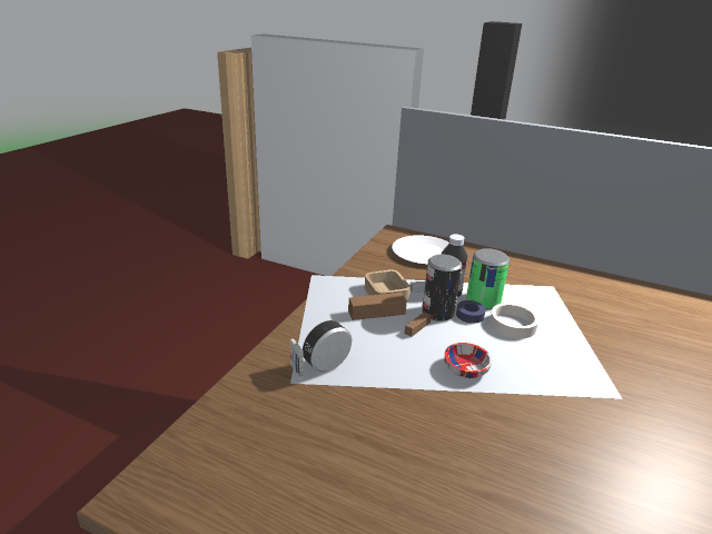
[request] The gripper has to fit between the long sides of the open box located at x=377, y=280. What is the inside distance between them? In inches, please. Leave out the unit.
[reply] 3
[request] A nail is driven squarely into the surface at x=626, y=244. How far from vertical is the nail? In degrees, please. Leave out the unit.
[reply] 90
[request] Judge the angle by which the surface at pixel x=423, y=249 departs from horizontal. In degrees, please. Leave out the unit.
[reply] 0
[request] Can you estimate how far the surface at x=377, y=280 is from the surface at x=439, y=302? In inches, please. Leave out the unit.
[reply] 7
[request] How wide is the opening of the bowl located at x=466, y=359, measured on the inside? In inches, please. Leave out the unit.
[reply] 3
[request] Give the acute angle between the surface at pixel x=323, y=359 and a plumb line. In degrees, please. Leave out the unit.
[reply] 0
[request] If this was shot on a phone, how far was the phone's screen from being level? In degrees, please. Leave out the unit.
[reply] 62
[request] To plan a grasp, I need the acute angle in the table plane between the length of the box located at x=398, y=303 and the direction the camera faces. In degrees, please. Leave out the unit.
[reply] 74
